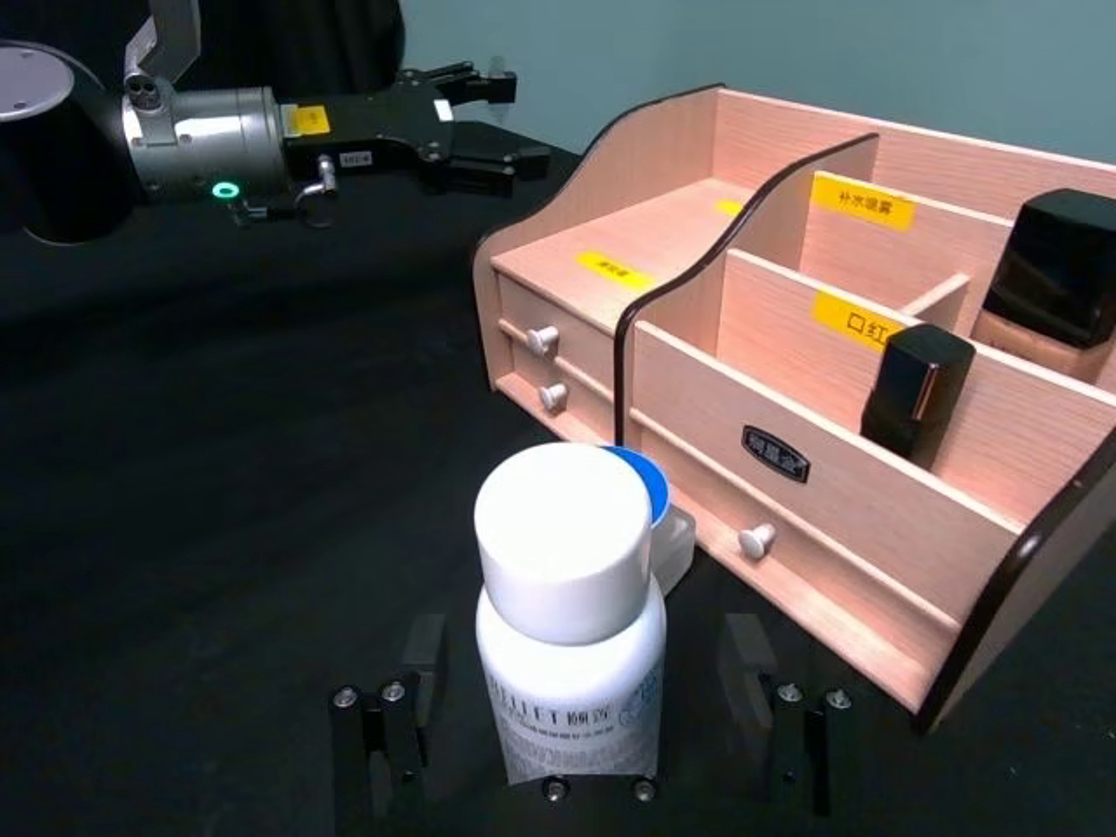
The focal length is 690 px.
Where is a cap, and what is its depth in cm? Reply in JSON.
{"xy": [564, 510], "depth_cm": 13.3}
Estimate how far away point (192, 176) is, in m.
0.366
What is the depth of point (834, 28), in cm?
47.7
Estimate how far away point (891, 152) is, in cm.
34.0
